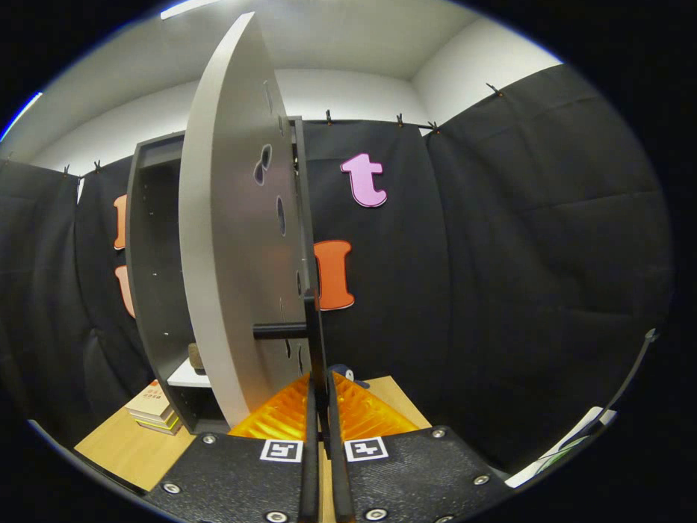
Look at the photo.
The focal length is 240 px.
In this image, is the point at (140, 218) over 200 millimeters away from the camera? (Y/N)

Y

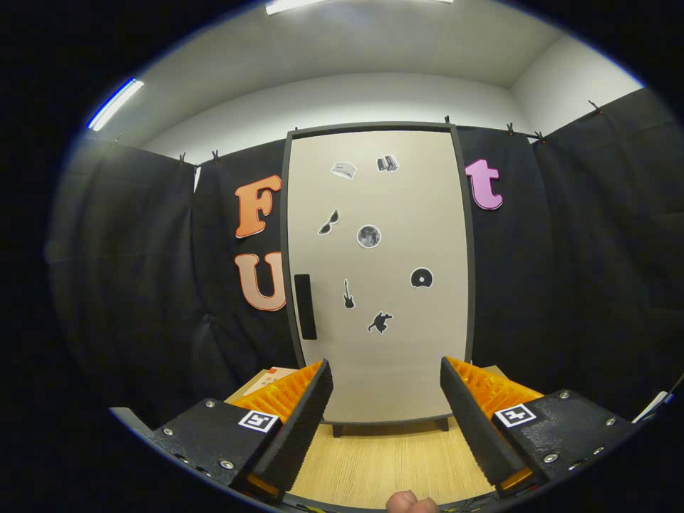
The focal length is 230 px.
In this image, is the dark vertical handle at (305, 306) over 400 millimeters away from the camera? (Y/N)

N

